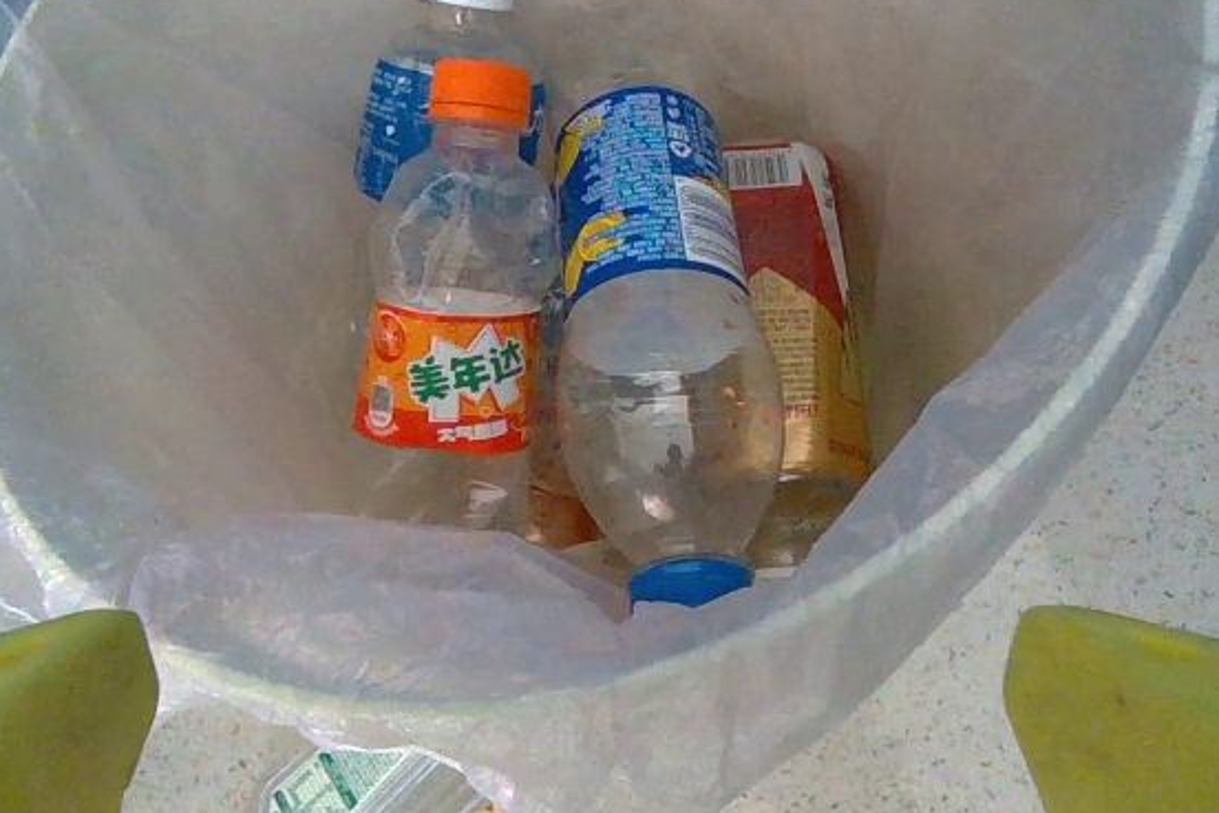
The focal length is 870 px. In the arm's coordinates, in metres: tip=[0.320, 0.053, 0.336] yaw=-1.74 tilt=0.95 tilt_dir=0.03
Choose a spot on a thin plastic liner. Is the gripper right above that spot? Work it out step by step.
Thin plastic liner: pixel (1092, 345)
Going straight down, the gripper lands at: (628, 673)
Gap right in the picture ≈ 0.066 m
Gap up in the picture ≈ 0.040 m
Picture right, in the arm's axes = (cos(yaw), sin(yaw)) = (cos(-1.74), sin(-1.74)) = (-0.168, -0.986)
Picture up, in the arm's axes = (-sin(yaw), cos(yaw)) = (0.986, -0.168)
Move = gap right * picture right + gap up * picture up = 0.066 * (-0.168, -0.986) + 0.040 * (0.986, -0.168) = (0.028, -0.072) m
New position = tip + move = (0.320, 0.053) + (0.028, -0.072) = (0.348, -0.019) m
Distance to move = sqrt(0.028^2 + (-0.072)^2) = 0.077 m
Lined up (within 0.02 m)? 0.077 >= 0.02, so no
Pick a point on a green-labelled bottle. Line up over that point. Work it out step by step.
Green-labelled bottle: pixel (352, 805)
Going straight down, the gripper lands at: (628, 673)
Gap right in the picture ≈ -0.168 m
Gap up in the picture ≈ -0.027 m
Picture right, in the arm's axes = (cos(yaw), sin(yaw)) = (cos(-1.74), sin(-1.74)) = (-0.168, -0.986)
Picture up, in the arm's axes = (-sin(yaw), cos(yaw)) = (0.986, -0.168)
Move = gap right * picture right + gap up * picture up = -0.168 * (-0.168, -0.986) + (-0.027) * (0.986, -0.168) = (0.002, 0.170) m
New position = tip + move = (0.320, 0.053) + (0.002, 0.170) = (0.322, 0.223) m
Distance to move = sqrt(0.002^2 + 0.170^2) = 0.170 m
Lined up before the move (within 0.02 m)? 0.170 >= 0.02, so no
